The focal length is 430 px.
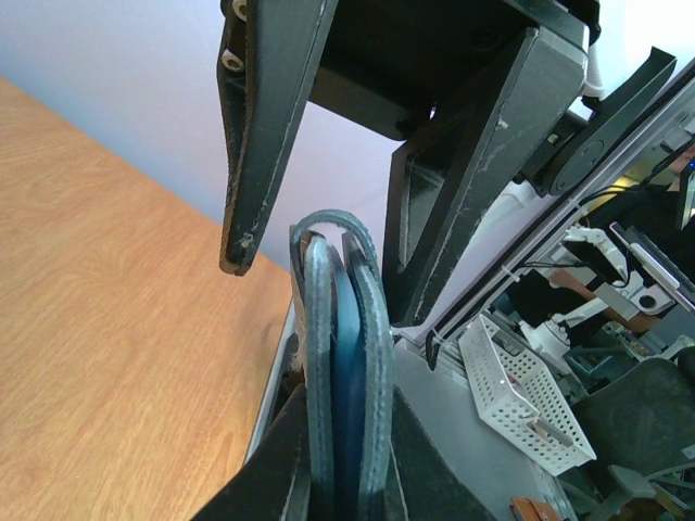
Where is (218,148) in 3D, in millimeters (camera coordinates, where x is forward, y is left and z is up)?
(676, 200, 174)

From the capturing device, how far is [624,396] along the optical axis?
1.811 metres

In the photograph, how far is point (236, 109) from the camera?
0.121 meters

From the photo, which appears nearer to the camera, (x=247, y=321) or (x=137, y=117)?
(x=247, y=321)

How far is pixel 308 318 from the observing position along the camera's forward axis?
2.86 inches

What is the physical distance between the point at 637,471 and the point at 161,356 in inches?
73.47

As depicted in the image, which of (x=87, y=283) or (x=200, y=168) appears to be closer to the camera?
(x=87, y=283)

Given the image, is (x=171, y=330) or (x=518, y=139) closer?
(x=518, y=139)

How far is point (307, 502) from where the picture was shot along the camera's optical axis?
5.5cm

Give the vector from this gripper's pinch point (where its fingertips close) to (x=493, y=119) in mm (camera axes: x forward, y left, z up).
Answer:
(4, -34, 66)

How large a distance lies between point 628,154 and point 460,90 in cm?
66.6

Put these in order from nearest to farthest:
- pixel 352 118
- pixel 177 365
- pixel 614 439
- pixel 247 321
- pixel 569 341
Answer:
pixel 352 118 → pixel 177 365 → pixel 247 321 → pixel 569 341 → pixel 614 439

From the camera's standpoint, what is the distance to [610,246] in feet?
2.080

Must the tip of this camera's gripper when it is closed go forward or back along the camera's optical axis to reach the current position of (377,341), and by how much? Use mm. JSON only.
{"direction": "back", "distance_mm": 24}

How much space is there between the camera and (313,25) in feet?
0.277

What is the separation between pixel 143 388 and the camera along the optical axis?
14.98 inches

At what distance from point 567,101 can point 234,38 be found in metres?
0.092

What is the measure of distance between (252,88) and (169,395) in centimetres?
37.5

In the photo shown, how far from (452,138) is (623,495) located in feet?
5.639

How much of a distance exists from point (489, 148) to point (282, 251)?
668mm

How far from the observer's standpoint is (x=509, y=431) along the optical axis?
0.735 metres

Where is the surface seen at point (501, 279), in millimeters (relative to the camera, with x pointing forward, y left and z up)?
(759, -281, -40)

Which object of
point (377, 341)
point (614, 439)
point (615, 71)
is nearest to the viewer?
point (377, 341)

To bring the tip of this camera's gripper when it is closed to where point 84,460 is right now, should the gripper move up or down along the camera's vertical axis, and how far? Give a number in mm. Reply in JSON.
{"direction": "down", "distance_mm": 114}

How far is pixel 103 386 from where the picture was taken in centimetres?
35.7

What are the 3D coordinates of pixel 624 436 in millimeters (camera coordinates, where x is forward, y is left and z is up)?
(1698, -1133, -724)

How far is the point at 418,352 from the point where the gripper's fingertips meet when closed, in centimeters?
72.9
